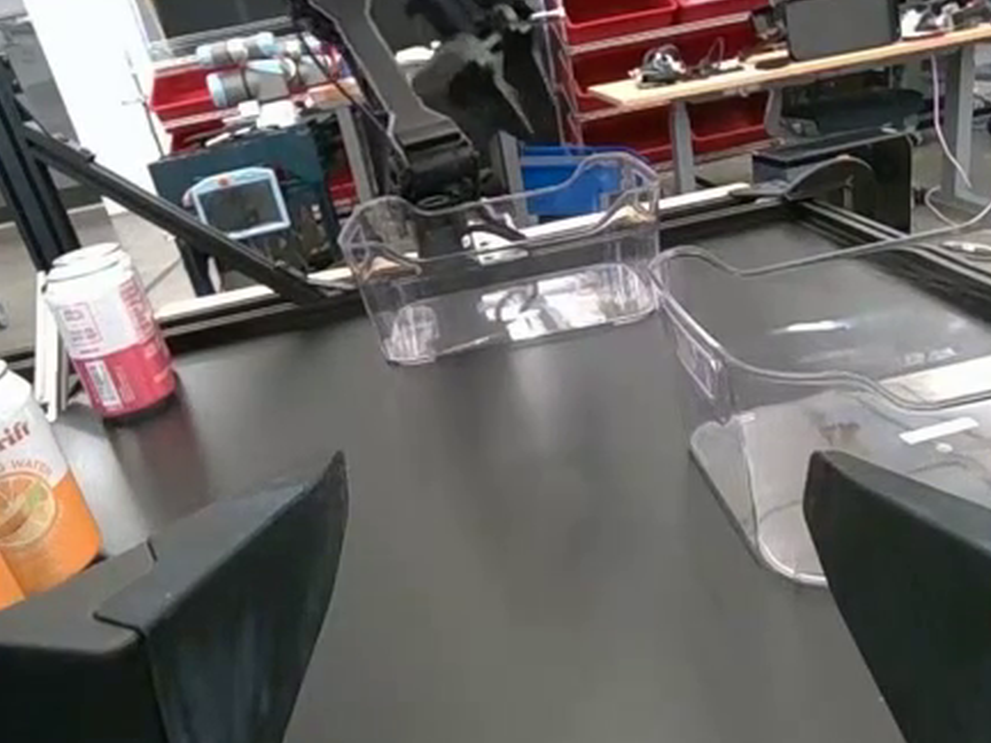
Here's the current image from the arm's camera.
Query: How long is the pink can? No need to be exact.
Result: about 14 cm
